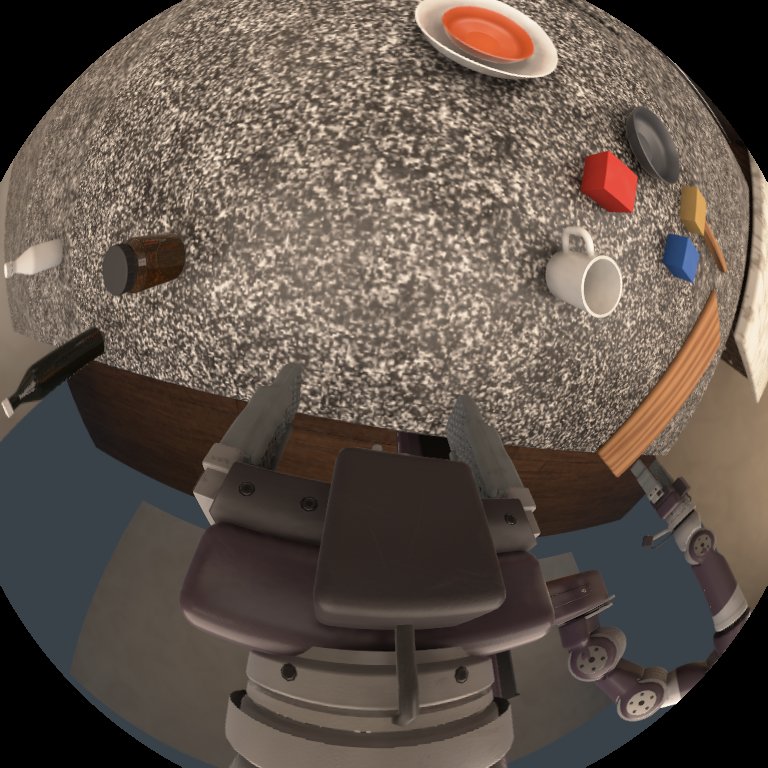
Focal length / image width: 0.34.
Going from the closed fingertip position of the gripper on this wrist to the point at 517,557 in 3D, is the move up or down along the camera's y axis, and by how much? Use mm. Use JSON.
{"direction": "down", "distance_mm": 40}

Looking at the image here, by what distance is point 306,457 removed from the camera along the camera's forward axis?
173.4 centimetres

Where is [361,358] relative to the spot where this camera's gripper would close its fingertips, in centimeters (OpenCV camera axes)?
(-2.9, -4.6, 21.8)

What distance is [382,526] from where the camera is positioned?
3.9 cm

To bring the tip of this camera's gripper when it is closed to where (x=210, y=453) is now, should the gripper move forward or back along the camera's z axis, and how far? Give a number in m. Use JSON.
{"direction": "back", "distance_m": 0.083}

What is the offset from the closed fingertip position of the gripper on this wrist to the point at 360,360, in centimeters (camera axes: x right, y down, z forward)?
(-3.1, -4.3, 22.0)

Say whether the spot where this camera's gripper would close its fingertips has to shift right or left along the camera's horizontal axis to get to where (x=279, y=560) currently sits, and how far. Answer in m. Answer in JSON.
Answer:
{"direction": "left", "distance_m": 0.020}

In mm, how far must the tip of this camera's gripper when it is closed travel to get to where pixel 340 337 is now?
223

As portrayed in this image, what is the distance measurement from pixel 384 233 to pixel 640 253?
1.517 ft

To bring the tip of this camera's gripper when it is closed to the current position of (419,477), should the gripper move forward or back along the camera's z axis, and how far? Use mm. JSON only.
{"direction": "back", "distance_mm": 107}

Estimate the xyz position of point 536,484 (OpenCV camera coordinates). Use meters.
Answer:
(1.370, 0.903, 1.952)

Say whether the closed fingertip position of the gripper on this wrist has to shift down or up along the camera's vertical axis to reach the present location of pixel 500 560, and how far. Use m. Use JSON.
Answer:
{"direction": "down", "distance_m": 0.039}

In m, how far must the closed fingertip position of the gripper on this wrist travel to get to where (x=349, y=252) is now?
0.23

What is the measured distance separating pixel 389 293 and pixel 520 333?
20.5cm

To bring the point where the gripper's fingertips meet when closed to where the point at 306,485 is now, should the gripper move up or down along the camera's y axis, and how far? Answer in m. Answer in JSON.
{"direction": "down", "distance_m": 0.019}

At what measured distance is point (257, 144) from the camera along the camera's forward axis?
0.21m

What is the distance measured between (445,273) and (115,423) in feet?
10.69

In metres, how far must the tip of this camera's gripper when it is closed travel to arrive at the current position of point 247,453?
0.09

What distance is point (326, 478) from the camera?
1.84 meters

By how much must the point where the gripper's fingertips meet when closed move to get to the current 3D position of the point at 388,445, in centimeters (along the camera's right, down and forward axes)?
(3.3, 39.0, 150.7)
